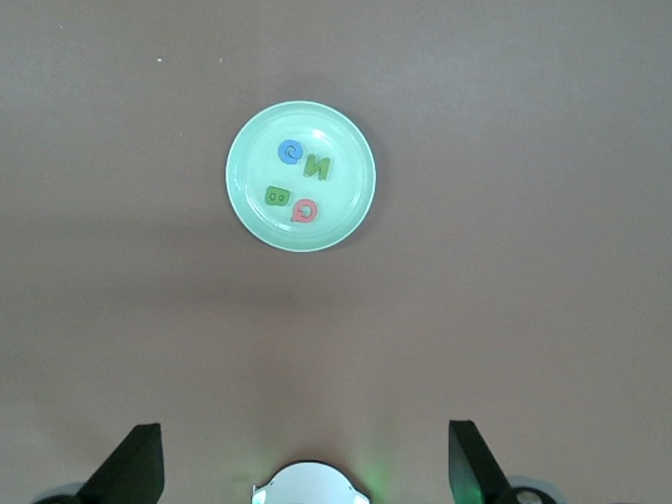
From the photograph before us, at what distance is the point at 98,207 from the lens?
687mm

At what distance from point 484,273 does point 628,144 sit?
0.255 m

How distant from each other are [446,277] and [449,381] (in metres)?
0.163

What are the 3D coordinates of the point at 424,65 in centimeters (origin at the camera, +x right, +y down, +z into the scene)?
(11.5, -24.2, 62.9)

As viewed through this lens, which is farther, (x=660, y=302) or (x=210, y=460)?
(x=210, y=460)

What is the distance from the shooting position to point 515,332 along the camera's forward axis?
70.7 cm

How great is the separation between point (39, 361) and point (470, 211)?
27.11 inches

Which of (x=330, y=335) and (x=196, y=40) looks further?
(x=330, y=335)

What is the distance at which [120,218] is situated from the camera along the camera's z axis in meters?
0.690

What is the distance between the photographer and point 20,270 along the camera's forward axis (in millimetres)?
714

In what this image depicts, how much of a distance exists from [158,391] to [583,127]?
2.373 feet

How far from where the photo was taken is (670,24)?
606 mm

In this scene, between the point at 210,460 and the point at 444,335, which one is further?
the point at 210,460

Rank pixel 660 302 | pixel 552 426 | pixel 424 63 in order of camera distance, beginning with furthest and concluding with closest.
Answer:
pixel 552 426, pixel 660 302, pixel 424 63

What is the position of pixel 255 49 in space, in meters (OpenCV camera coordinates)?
(-0.105, -0.264, 0.632)

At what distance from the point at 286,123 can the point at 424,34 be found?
211 mm

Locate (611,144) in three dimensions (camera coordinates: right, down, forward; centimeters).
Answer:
(36.7, -14.3, 64.2)

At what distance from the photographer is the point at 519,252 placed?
0.680m

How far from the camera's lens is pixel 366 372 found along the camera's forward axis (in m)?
0.729

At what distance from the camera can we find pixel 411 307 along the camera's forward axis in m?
0.703

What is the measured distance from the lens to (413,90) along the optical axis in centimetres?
63.6

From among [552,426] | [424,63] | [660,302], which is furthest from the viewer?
[552,426]

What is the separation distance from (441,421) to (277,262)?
1.154 feet
